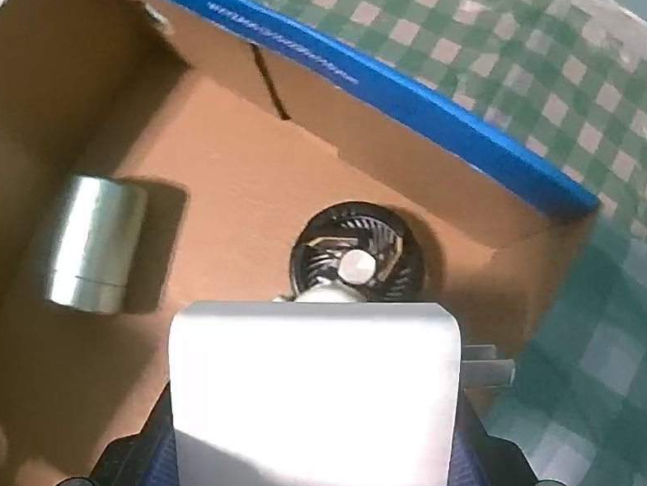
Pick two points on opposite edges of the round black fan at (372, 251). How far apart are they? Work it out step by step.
Actual span ≈ 5.5 cm
Edge pixels: (295, 245), (422, 256)
Span in the image = √((422 − 295)² + (256 − 245)²) = 127 px
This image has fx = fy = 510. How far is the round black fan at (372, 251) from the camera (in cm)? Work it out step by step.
Depth = focal length × actual span / span in the image = 510 × 5.5 / 127 = 22.1 cm
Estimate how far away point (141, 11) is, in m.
0.216
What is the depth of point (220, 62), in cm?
21.7
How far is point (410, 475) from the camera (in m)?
0.094
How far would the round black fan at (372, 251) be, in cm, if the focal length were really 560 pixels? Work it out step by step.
Depth = focal length × actual span / span in the image = 560 × 5.5 / 127 = 24.3 cm
